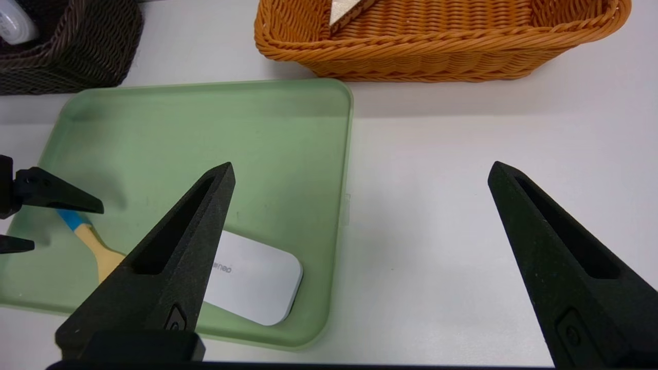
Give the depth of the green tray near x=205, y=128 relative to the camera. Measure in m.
In camera coordinates, the green tray near x=205, y=128 has a depth of 0.385 m.
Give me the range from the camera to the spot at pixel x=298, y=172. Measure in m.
The spot at pixel x=298, y=172 lies at roughly 0.340 m from the camera.
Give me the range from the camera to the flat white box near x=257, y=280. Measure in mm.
The z-distance from the camera to the flat white box near x=257, y=280 is 277 mm.
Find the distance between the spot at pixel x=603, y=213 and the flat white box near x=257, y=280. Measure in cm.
The distance from the spot at pixel x=603, y=213 to the flat white box near x=257, y=280 is 29.2 cm.
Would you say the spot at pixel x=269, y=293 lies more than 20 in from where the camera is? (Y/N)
N
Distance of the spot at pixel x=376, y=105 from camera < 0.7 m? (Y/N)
Y
